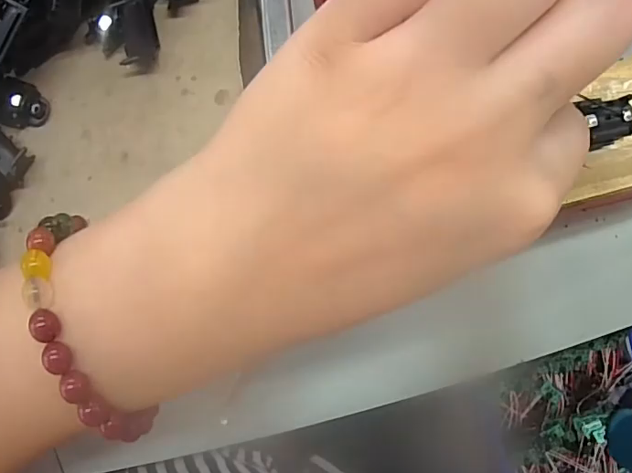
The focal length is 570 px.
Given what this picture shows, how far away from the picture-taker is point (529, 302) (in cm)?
24.8

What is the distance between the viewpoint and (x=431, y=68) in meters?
0.104

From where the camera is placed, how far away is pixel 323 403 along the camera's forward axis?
0.766 ft

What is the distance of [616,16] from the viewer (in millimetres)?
95

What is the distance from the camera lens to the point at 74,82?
0.220 m
